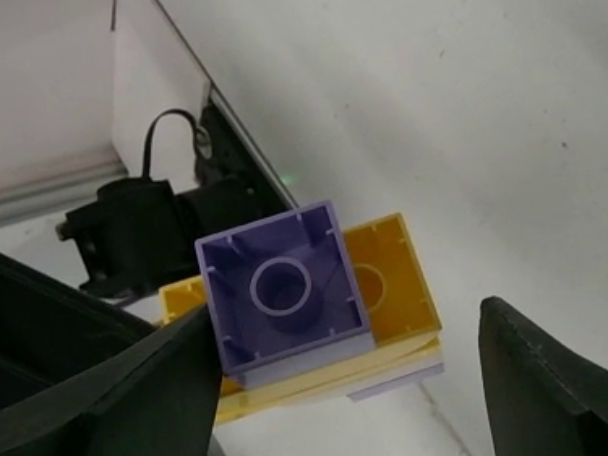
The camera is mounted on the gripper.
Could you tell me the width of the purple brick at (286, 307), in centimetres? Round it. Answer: 3 cm
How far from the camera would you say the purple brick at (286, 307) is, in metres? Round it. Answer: It's roughly 0.15 m from the lens.
